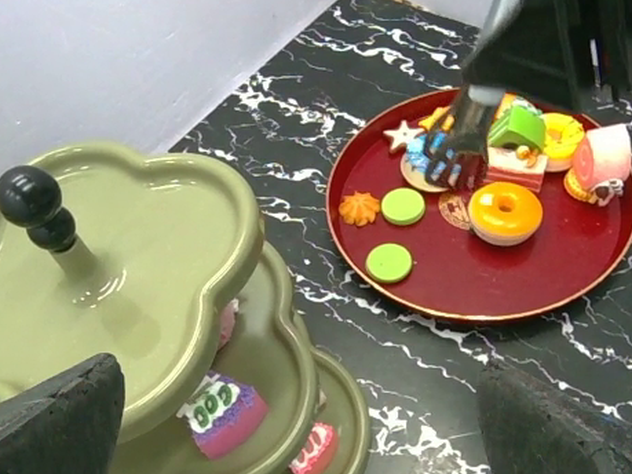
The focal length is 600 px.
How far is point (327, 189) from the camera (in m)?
0.626
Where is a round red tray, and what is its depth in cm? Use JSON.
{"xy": [478, 283], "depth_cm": 56.3}
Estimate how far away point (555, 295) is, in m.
0.541
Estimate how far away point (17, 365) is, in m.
0.304
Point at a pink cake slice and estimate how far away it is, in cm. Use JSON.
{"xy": [226, 411], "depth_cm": 36.3}
